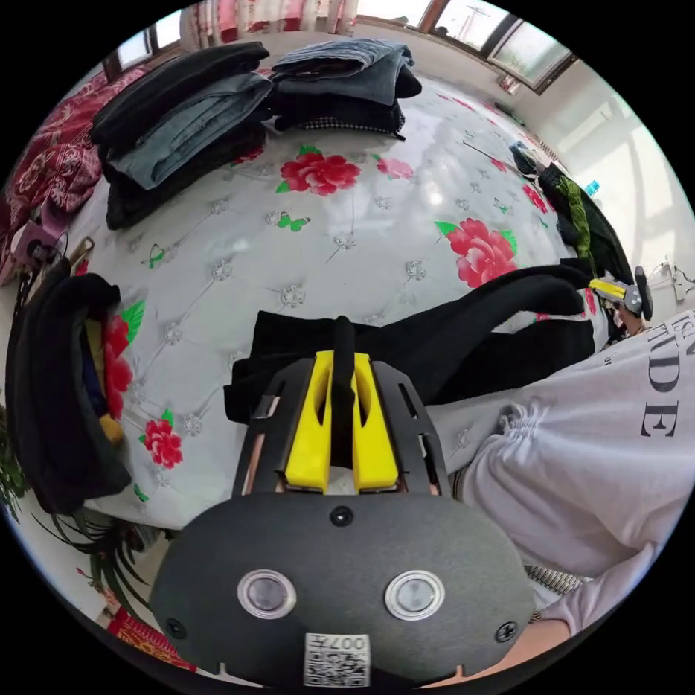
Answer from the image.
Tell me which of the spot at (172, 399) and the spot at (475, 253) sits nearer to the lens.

spot at (172, 399)

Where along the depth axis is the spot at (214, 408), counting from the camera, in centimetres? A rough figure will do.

27

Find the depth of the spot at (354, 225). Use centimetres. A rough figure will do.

34

